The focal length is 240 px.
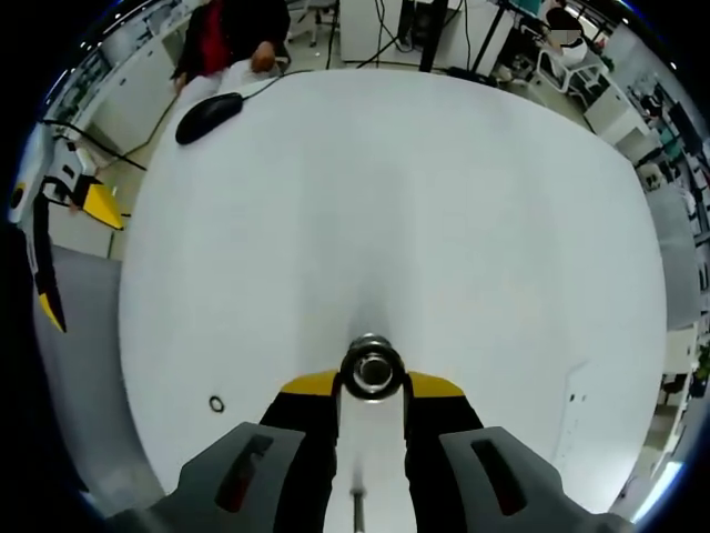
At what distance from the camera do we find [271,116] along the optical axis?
23.0 cm

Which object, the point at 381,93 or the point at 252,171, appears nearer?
the point at 252,171

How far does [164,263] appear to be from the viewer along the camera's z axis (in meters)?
0.191

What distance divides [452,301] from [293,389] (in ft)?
0.494

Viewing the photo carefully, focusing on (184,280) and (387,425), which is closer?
(387,425)

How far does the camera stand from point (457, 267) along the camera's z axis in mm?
196

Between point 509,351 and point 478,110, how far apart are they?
0.305 m

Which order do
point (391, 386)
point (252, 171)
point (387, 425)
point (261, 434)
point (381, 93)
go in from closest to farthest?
point (261, 434) < point (391, 386) < point (387, 425) < point (252, 171) < point (381, 93)

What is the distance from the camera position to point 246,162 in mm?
215

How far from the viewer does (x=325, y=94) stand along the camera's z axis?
0.779ft

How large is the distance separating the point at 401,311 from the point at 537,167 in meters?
0.266

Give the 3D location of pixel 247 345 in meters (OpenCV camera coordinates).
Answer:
(-0.098, 0.064, 0.179)

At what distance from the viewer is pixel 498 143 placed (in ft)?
0.752

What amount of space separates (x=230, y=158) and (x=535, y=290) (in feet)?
1.182

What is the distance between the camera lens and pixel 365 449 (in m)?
0.163

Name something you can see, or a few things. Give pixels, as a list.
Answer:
- large washer (346, 372)

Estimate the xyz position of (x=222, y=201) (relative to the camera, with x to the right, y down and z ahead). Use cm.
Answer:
(-14.5, -7.3, 20.5)

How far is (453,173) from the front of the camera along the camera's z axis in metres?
0.216
